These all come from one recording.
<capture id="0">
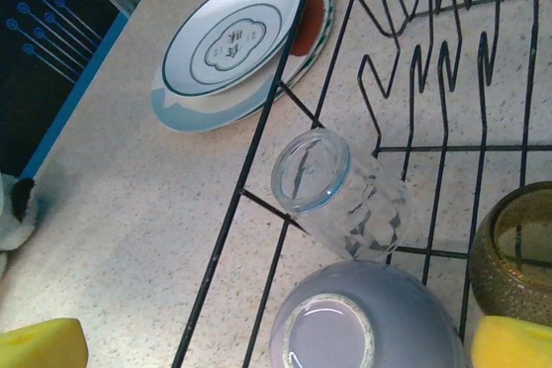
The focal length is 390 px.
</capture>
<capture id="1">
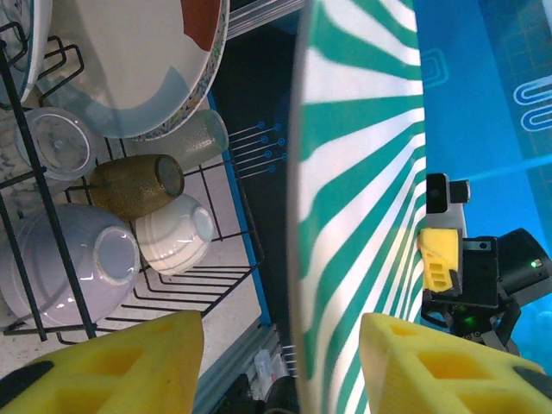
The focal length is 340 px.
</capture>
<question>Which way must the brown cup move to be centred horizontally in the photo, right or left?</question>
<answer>right</answer>
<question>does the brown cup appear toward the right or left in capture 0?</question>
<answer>right</answer>
